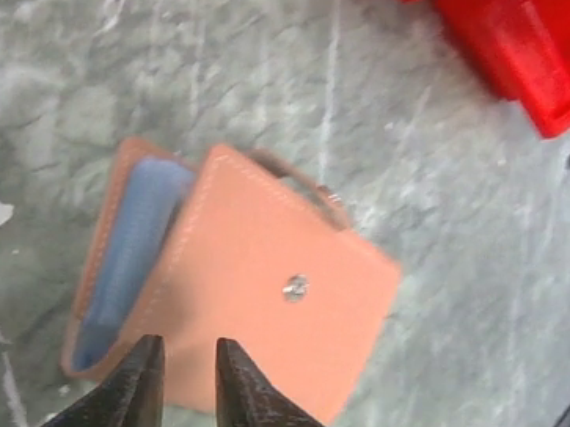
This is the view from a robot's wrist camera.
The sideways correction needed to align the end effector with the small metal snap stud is 0.030 metres to the right.
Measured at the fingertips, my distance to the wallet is 0.033 metres.
